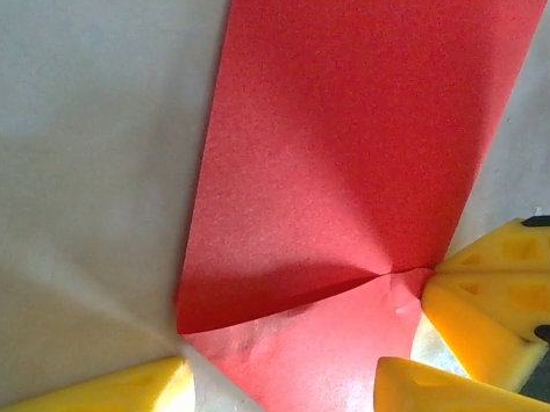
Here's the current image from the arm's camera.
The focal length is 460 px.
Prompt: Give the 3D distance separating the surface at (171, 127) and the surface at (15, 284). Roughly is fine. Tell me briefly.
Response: Straight line: 0.03 m.

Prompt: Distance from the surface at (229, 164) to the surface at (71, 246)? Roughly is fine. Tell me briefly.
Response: That's roughly 0.03 m.

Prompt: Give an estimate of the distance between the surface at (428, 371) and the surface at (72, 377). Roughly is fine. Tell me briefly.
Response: Estimated: 0.06 m.

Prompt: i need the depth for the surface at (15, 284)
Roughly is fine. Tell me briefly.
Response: 0.07 m.

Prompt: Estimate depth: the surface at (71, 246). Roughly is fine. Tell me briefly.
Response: It's about 0.07 m away.

